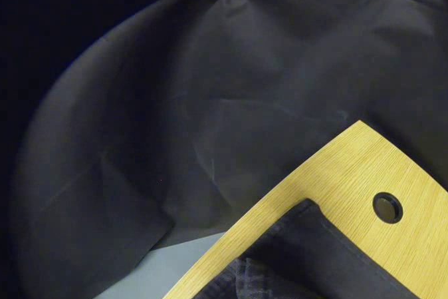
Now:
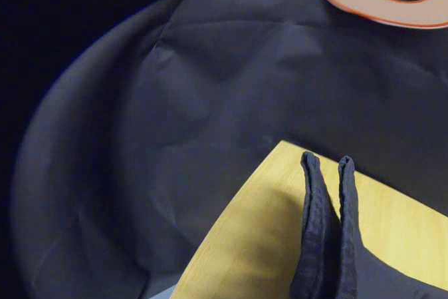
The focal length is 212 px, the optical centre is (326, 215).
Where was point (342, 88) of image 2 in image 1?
out of view
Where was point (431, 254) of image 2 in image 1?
out of view
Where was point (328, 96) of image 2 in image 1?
[429, 83]
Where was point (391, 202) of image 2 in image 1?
out of view
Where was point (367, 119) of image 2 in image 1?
out of view
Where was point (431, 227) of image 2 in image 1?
out of view
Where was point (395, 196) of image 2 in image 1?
out of view
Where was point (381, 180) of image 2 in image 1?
out of view
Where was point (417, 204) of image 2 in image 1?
out of view
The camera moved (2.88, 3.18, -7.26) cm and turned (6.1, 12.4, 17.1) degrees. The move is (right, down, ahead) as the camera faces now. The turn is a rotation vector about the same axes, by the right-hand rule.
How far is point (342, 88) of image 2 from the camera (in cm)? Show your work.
Match in image 1: out of view, so can't triangulate
Depth by eye ~ 32.8 cm
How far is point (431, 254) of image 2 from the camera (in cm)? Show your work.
Match in image 1: out of view, so can't triangulate
Depth by eye ~ 41.5 cm
